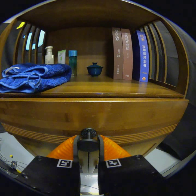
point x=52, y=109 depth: 12 cm
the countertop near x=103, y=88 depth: 17 cm
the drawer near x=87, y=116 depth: 13 cm
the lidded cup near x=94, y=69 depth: 35 cm
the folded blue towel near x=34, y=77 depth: 14 cm
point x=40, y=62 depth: 37 cm
